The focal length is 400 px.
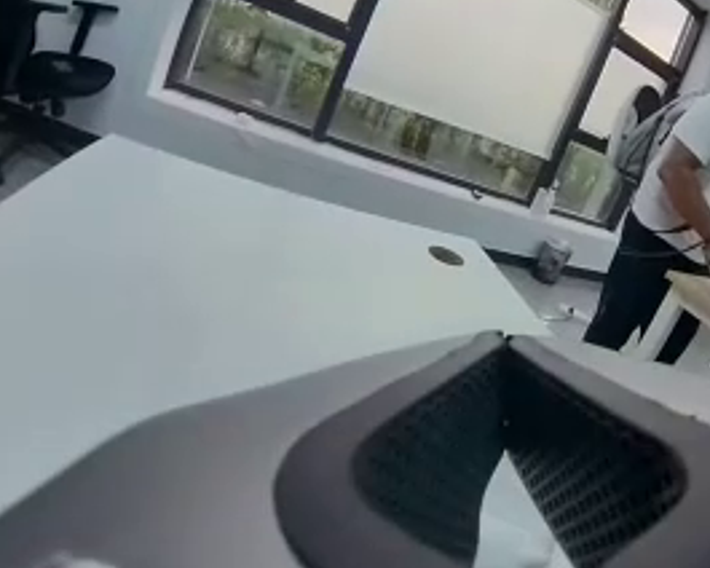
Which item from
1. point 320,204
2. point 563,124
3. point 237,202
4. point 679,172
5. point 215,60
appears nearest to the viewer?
point 237,202

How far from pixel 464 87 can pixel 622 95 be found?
143.7 centimetres

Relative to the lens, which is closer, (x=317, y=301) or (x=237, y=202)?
(x=317, y=301)

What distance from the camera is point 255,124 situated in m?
2.313

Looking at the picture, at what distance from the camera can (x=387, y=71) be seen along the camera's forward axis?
2311 millimetres

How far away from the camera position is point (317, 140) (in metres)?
2.469

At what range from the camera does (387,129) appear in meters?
2.532

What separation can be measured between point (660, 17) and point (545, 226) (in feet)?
6.816

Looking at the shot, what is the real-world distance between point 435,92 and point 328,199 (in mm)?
984

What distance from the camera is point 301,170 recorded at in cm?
234.8

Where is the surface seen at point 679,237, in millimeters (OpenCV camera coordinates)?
(988, -82, 1001)

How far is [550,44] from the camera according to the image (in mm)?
2246

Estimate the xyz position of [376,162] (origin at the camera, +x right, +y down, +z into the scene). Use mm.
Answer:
(115, -767, 2558)

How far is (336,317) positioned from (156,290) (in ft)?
0.538

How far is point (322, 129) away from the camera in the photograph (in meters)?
2.438

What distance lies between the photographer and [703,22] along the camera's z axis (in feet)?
6.820

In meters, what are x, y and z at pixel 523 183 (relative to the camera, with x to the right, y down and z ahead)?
(1.270, -0.731, 2.855)

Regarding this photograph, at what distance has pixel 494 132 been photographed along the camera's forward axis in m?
2.600

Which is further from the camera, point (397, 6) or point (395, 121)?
point (395, 121)

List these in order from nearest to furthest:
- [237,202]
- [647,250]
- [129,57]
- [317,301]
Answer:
[317,301] → [237,202] → [647,250] → [129,57]

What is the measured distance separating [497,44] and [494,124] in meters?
0.581

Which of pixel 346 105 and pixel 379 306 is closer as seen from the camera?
pixel 379 306

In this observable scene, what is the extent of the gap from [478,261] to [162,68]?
7.252 feet
